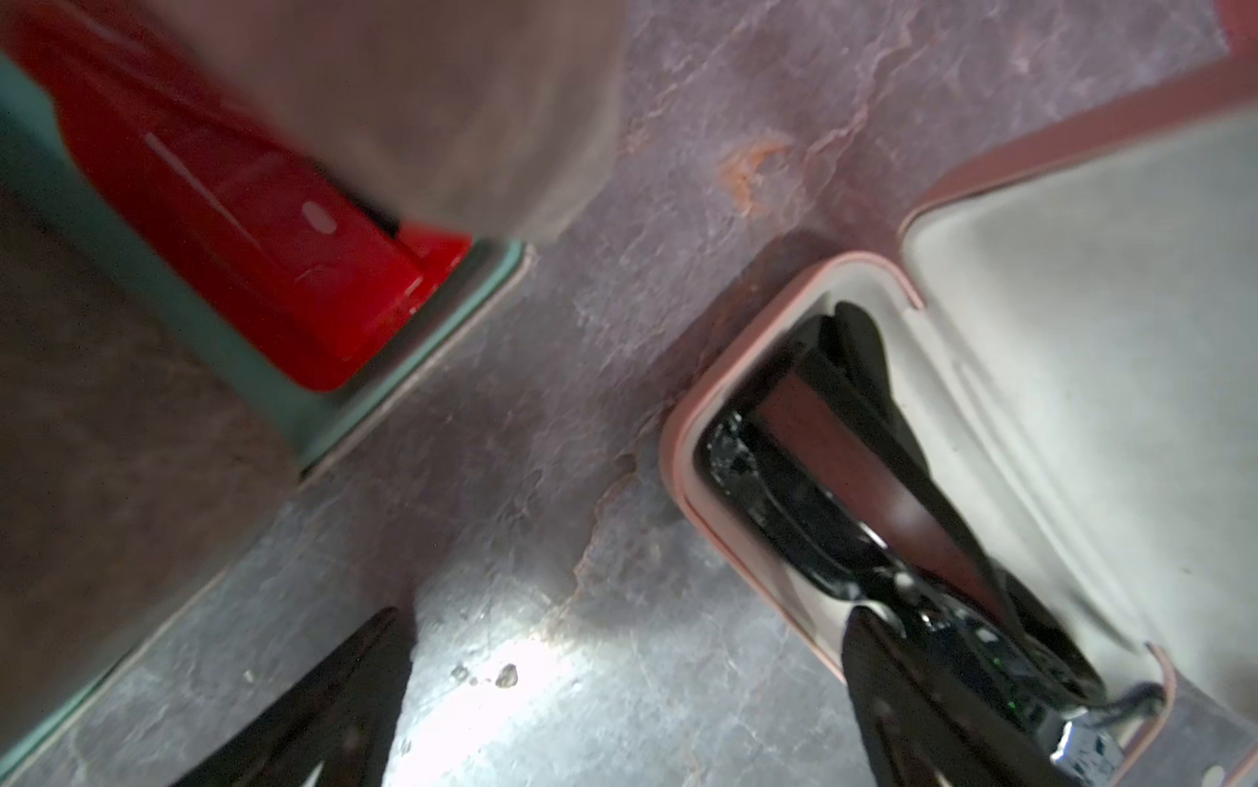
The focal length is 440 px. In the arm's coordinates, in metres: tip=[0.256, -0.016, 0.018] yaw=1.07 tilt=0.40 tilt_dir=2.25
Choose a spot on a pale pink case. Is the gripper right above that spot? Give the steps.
Pale pink case: pixel (676, 450)
Spot straight below the gripper: (615, 602)
Gap right in the image ≈ 0.011 m
Gap up in the image ≈ 0.039 m
Image right, in the arm's axes = (cos(yaw), sin(yaw)) = (cos(1.07), sin(1.07)) = (0.480, 0.877)
Image up, in the arm's axes = (-sin(yaw), cos(yaw)) = (-0.877, 0.480)
Move = gap right · image right + gap up · image up = 0.011 · (0.480, 0.877) + 0.039 · (-0.877, 0.480) = (-0.029, 0.028) m
Target = tip + move = (0.256, -0.016) + (-0.029, 0.028) = (0.227, 0.012) m
Distance to move = √((-0.029)² + 0.028²) = 0.040 m
Lined up (within 0.02 m)? 0.040 ≥ 0.02, so no
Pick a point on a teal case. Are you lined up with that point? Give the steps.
Teal case: pixel (285, 396)
Spot straight below the gripper: (615, 602)
Gap right in the image ≈ -0.064 m
Gap up in the image ≈ 0.049 m
Image right, in the arm's axes = (cos(yaw), sin(yaw)) = (cos(1.07), sin(1.07)) = (0.480, 0.877)
Image up, in the arm's axes = (-sin(yaw), cos(yaw)) = (-0.877, 0.480)
Move = gap right · image right + gap up · image up = -0.064 · (0.480, 0.877) + 0.049 · (-0.877, 0.480) = (-0.074, -0.033) m
Target = tip + move = (0.256, -0.016) + (-0.074, -0.033) = (0.182, -0.049) m
Distance to move = √((-0.074)² + (-0.033)²) = 0.081 m
Lined up (within 0.02 m)? 0.081 ≥ 0.02, so no
